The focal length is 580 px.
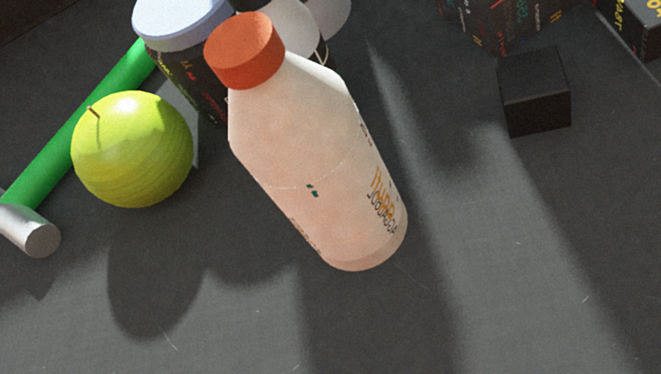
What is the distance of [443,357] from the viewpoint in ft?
0.968

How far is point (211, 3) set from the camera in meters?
0.364

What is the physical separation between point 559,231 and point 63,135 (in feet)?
1.234

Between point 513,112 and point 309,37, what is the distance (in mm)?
123

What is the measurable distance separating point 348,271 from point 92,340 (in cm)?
17.9

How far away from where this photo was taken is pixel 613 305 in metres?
0.280

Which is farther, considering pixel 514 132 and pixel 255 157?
pixel 514 132

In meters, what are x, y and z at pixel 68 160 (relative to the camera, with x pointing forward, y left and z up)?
(0.466, 0.211, 0.021)

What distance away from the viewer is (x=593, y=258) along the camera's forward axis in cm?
29.5

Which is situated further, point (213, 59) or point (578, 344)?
point (578, 344)

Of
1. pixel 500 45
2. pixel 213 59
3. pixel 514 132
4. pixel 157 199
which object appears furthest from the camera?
pixel 157 199

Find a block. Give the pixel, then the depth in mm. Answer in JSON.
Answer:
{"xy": [534, 92], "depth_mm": 317}

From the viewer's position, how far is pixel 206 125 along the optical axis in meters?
0.449

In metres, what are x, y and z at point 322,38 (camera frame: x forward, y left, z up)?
(0.341, 0.005, 0.088)

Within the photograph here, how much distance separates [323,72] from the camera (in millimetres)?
256

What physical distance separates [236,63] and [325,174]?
0.067 meters

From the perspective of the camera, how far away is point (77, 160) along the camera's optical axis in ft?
1.237

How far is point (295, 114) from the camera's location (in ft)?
0.786
